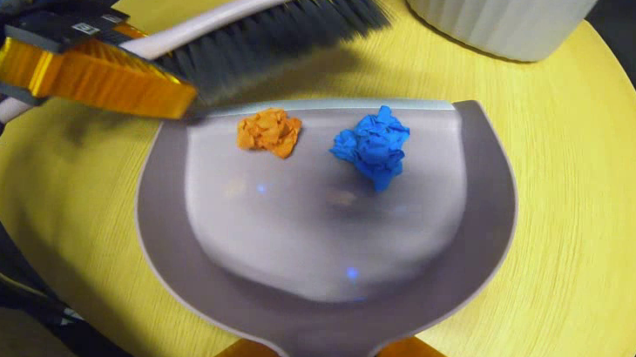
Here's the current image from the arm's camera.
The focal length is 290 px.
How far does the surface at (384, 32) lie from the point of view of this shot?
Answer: Approx. 23.7cm.
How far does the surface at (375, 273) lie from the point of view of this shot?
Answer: Approx. 14.5cm.
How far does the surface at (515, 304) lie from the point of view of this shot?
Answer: Approx. 13.3cm.
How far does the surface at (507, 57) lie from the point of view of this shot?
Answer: Approx. 19.7cm.
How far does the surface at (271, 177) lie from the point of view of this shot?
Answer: Approx. 17.4cm.
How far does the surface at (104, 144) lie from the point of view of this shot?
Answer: Approx. 21.8cm.
